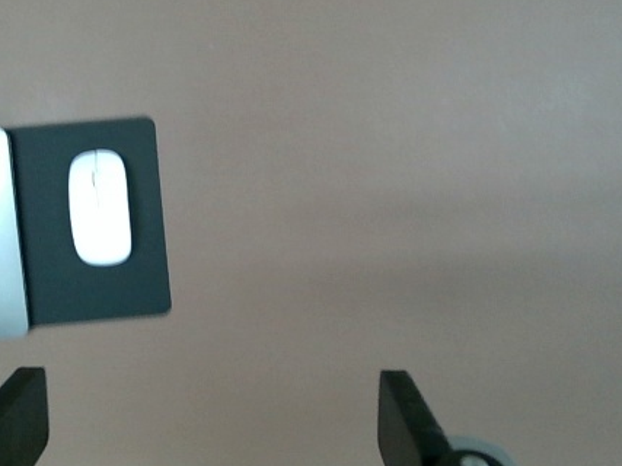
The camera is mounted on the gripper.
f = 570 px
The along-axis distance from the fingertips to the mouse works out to 41.6 cm.
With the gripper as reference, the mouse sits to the left.
